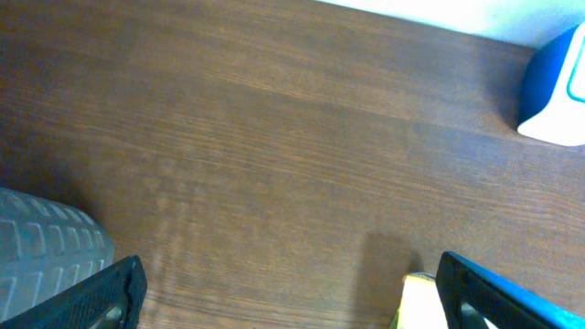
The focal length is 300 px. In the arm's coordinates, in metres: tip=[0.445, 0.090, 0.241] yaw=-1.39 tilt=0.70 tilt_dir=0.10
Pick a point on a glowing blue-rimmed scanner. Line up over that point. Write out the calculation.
Glowing blue-rimmed scanner: pixel (553, 86)
Going straight down, the gripper lands at: (277, 247)
Gap right in the image ≈ 0.317 m
Gap up in the image ≈ 0.184 m
Image right, in the arm's axes = (cos(yaw), sin(yaw)) = (cos(-1.39), sin(-1.39)) = (0.180, -0.984)
Image up, in the arm's axes = (-sin(yaw), cos(yaw)) = (0.984, 0.180)
Move = gap right * image right + gap up * image up = 0.317 * (0.180, -0.984) + 0.184 * (0.984, 0.180) = (0.238, -0.279) m
Target = tip + move = (0.445, 0.090) + (0.238, -0.279) = (0.683, -0.189) m
Length of the move = sqrt(0.238^2 + (-0.279)^2) = 0.367 m
Lined up already (within 0.02 m)? 0.367 >= 0.02, so no
